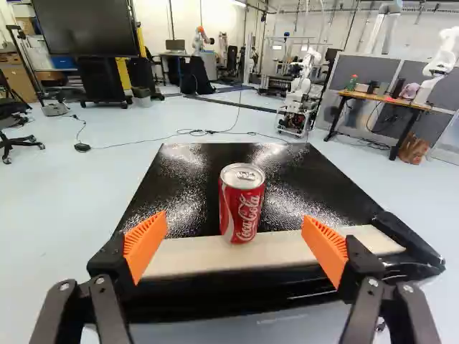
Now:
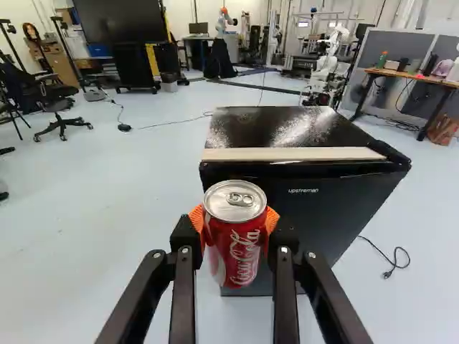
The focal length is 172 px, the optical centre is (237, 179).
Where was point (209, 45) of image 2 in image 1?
[186, 62]
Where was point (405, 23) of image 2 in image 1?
[372, 48]
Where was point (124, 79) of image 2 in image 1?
[89, 93]
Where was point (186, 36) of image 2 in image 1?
[162, 52]
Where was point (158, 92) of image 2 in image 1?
[129, 106]
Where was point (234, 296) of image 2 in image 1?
out of view
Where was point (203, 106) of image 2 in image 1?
[177, 123]
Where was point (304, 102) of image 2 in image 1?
[281, 121]
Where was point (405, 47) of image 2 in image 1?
[373, 71]
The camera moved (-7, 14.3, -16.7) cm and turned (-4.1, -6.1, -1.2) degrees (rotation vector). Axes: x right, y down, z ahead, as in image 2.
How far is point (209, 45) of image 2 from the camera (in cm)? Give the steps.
Same point in image 1: (186, 62)
Lens distortion: small
With the camera's turn undone = (186, 62) rotated by (4.1, 6.1, 1.2) degrees = (206, 45)
Parallax in x = 206 - 209 = -3 px, too small to triangulate
Estimated depth ≈ 549.4 cm
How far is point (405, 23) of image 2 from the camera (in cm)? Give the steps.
Same point in image 1: (372, 48)
Lens distortion: too large to triangulate
Estimated depth ≈ 264.9 cm
